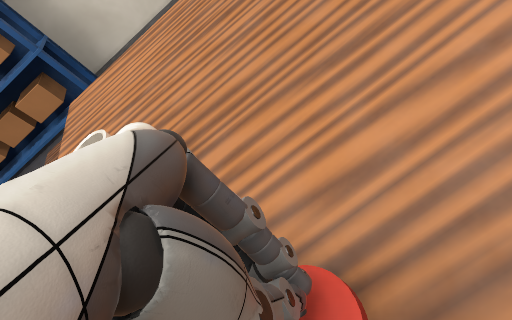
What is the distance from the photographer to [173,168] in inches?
4.55

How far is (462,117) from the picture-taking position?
209 millimetres

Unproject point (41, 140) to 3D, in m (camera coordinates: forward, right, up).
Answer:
(3.622, -2.118, 0.193)

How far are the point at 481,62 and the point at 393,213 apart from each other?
109 millimetres

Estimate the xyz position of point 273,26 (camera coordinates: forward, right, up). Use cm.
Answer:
(40.6, 1.9, 14.8)

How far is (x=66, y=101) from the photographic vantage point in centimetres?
370.0

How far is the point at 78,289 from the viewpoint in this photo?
63 mm

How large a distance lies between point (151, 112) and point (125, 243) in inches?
16.47

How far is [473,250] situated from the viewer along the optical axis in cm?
16.9

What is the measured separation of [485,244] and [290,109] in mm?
178

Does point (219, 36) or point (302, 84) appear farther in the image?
point (219, 36)

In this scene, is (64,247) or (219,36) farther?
(219,36)

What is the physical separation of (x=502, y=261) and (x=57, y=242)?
17.4 cm

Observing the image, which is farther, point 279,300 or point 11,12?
point 11,12

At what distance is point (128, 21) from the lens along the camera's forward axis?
3.84m

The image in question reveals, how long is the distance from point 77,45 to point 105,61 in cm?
30.6

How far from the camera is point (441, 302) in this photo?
165mm

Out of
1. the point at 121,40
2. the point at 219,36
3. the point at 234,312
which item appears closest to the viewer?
the point at 234,312

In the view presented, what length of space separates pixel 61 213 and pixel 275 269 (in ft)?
0.39

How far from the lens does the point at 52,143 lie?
3555 millimetres

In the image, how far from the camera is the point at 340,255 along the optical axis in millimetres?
207

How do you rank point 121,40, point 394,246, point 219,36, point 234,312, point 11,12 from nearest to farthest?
point 234,312 → point 394,246 → point 219,36 → point 11,12 → point 121,40

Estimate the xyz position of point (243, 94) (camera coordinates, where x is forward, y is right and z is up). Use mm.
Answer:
(365, -12, 65)
